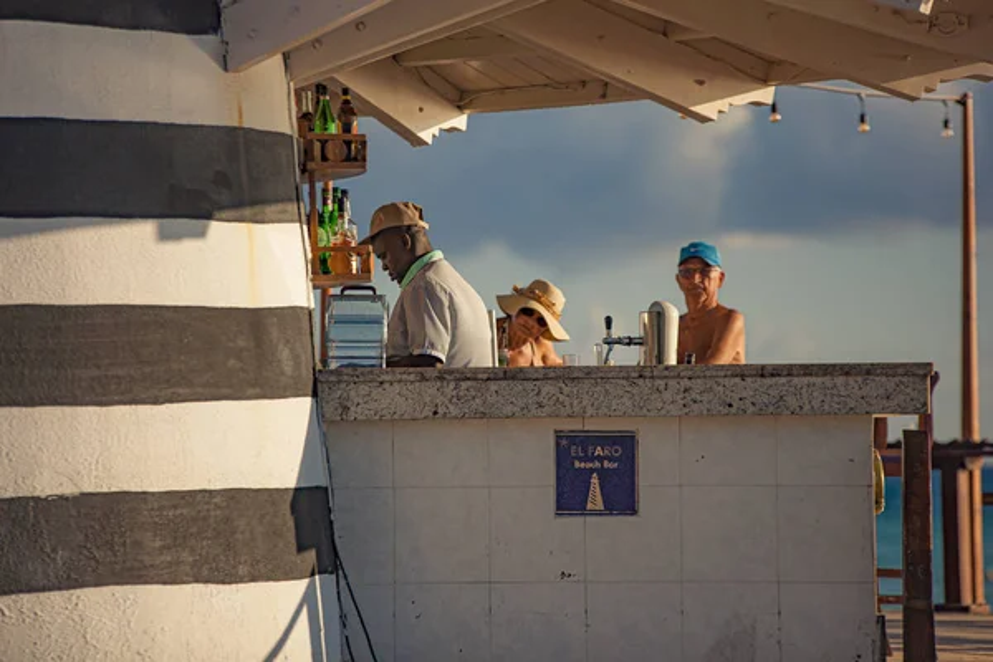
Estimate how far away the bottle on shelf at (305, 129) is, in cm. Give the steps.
Edge pixels: (299, 89), (304, 169)
Physical size: about 39.0 cm
Apparent size = sqrt((304 - 299)^2 + (169 - 89)^2) = 80 px
Focal length: about 3050 px
Distance = focal length * physical size / apparent size = 3050 * 39.0 / 80 = 1486.9 cm
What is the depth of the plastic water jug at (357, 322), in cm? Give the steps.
Edge pixels: (357, 284), (357, 367)
Physical size: about 36.6 cm
Apparent size = 367 - 284 = 83 px
Distance = focal length * physical size / apparent size = 3050 * 36.6 / 83 = 1344.9 cm
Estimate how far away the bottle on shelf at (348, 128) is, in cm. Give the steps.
Edge pixels: (345, 87), (351, 161)
Physical size: about 36.3 cm
Apparent size = sqrt((351 - 345)^2 + (161 - 87)^2) = 74 px
Distance = focal length * physical size / apparent size = 3050 * 36.3 / 74 = 1496.1 cm
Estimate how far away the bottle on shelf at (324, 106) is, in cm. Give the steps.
Edge pixels: (325, 84), (325, 133)
Physical size: about 24.4 cm
Apparent size = 133 - 84 = 49 px
Distance = focal length * physical size / apparent size = 3050 * 24.4 / 49 = 1518.8 cm
